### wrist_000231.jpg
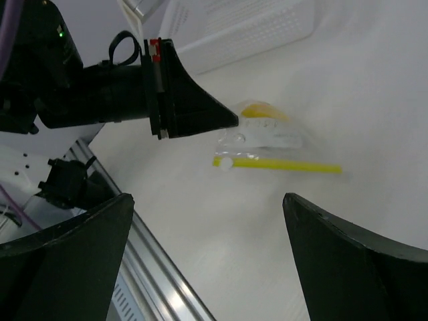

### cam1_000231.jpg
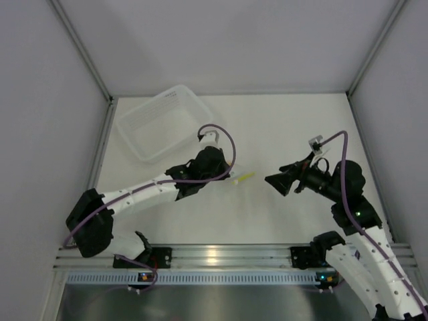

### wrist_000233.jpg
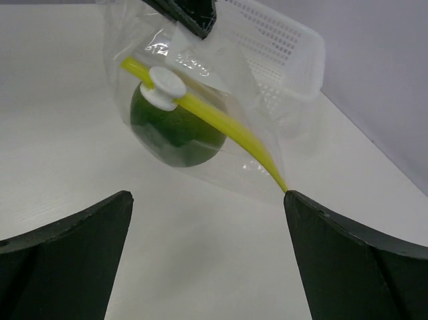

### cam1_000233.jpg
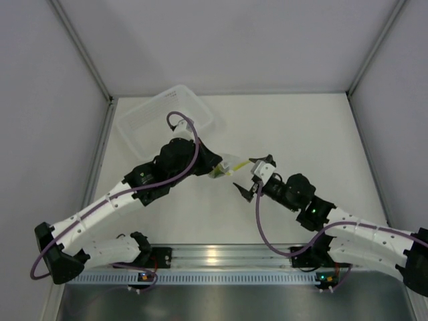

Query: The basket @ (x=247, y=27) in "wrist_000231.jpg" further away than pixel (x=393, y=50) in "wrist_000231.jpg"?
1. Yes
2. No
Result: 1
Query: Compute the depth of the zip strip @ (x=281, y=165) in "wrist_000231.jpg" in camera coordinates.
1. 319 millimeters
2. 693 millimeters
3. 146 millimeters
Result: 1
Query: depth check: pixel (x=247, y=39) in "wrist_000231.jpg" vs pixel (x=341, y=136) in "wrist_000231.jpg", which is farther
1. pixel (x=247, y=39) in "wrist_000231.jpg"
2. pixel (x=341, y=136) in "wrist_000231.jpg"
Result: 1
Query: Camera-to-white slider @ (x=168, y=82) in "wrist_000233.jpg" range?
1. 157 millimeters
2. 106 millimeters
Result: 2
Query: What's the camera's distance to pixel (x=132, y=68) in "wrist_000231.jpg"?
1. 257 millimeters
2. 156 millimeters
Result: 1
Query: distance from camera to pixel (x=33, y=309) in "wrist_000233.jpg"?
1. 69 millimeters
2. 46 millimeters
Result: 1
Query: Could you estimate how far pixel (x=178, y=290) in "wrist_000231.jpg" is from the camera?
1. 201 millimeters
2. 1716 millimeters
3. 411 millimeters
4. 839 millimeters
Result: 3
